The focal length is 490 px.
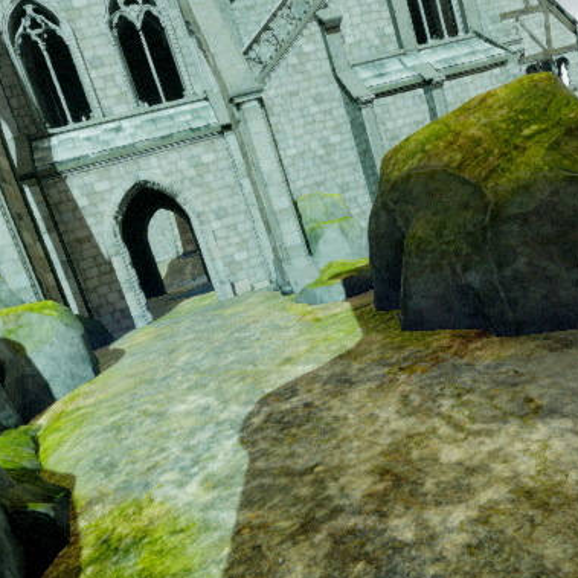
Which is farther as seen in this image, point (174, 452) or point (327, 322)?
point (327, 322)

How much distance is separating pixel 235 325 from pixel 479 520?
9.52m

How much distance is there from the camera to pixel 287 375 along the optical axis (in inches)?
285

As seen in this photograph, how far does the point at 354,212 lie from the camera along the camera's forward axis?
20.1m

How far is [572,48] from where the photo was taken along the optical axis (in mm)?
24922

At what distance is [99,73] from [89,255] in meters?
6.27

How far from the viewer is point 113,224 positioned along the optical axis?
16966 millimetres

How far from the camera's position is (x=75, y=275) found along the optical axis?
54.6 feet

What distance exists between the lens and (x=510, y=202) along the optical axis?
6096 millimetres

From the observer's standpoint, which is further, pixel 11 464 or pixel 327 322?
pixel 327 322

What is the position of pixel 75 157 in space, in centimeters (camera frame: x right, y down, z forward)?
(-688, -429, 1643)

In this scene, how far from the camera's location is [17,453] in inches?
303

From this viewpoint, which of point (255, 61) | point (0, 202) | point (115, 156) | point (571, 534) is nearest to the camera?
point (571, 534)

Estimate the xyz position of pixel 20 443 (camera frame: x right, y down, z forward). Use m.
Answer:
(-4.21, 2.42, 8.15)

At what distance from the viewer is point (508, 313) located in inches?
233

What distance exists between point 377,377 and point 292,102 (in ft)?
51.5

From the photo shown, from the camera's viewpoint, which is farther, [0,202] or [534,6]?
[534,6]

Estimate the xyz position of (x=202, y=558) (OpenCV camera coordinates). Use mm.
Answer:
(-643, 2039, 3806)

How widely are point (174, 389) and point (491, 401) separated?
553 cm

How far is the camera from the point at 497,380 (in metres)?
4.90

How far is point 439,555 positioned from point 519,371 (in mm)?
2585

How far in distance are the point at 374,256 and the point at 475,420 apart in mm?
5082

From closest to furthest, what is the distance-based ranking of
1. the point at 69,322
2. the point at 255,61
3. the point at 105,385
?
1. the point at 105,385
2. the point at 69,322
3. the point at 255,61
